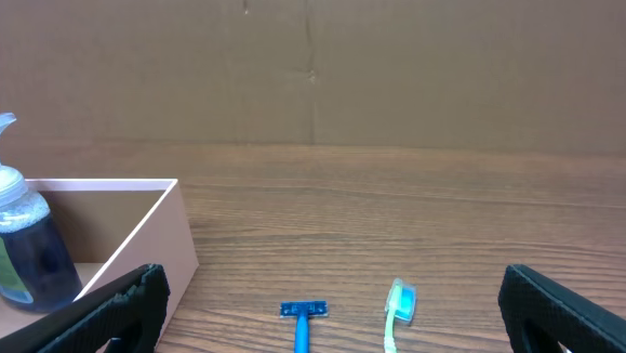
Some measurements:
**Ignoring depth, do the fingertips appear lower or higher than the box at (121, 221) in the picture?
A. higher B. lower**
B

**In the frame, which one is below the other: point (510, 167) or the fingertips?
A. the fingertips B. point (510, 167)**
A

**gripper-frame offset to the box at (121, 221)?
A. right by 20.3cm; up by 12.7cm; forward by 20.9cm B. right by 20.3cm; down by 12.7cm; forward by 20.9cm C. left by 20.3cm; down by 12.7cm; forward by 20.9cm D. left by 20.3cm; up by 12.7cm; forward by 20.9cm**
C

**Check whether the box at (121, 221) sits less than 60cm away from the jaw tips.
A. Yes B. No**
A

